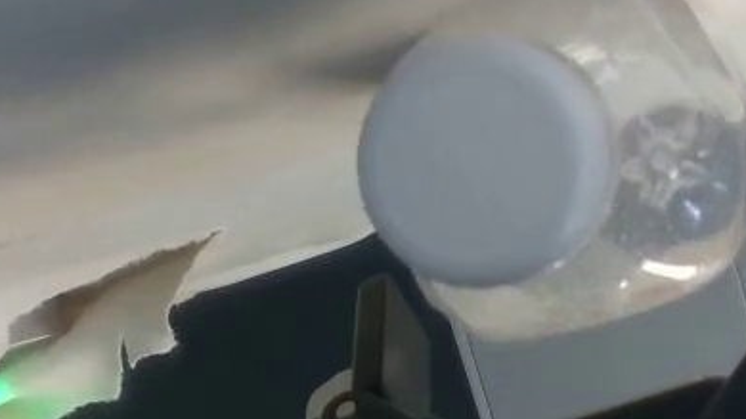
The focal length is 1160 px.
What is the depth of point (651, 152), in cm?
18.2
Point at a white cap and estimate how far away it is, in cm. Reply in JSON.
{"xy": [484, 138], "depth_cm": 14.4}
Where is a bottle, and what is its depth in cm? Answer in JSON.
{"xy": [557, 163], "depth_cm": 14.3}
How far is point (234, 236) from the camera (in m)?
0.552
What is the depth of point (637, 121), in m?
0.181
